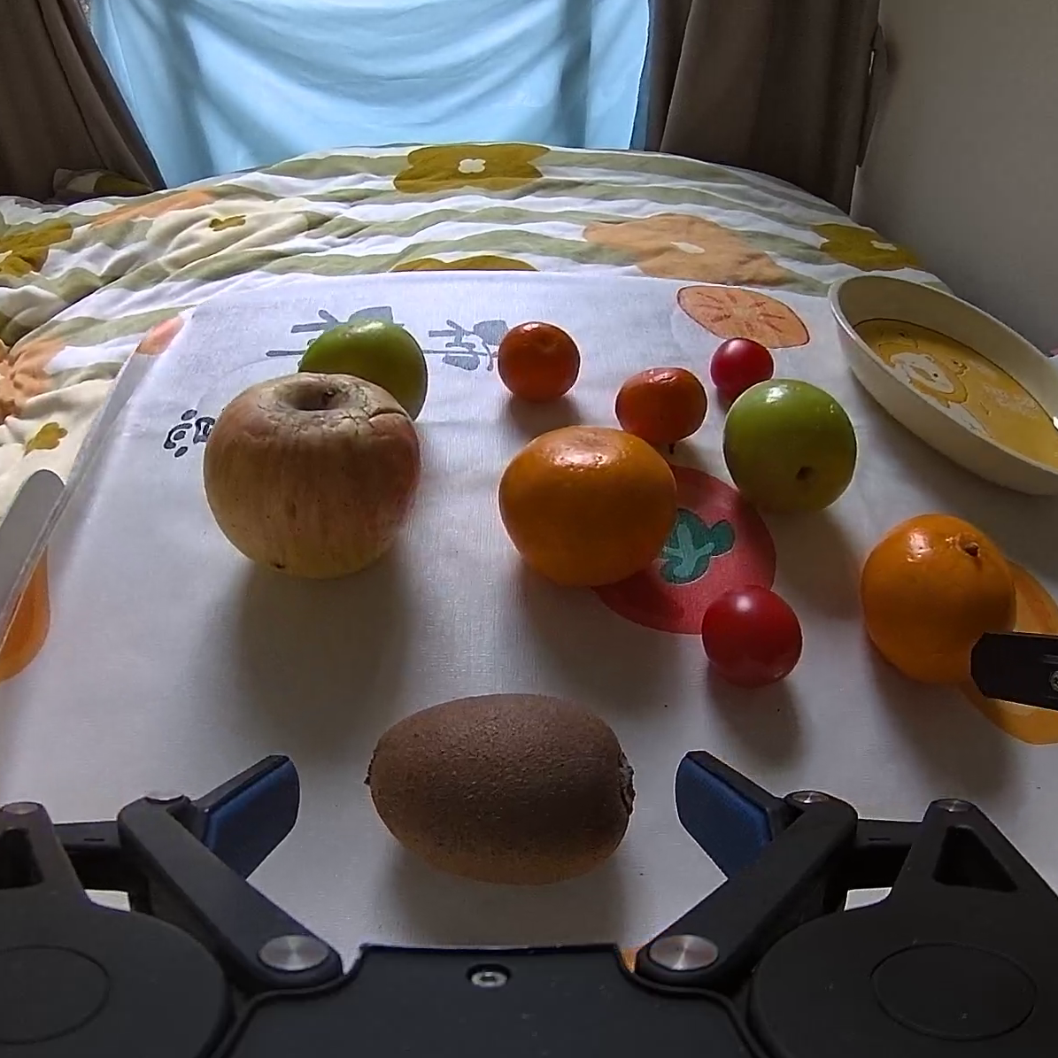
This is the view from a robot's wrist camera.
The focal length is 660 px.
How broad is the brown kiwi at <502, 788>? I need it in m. Roughly 0.063 metres.
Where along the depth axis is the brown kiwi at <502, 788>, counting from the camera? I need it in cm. Roughly 14.5 centimetres.
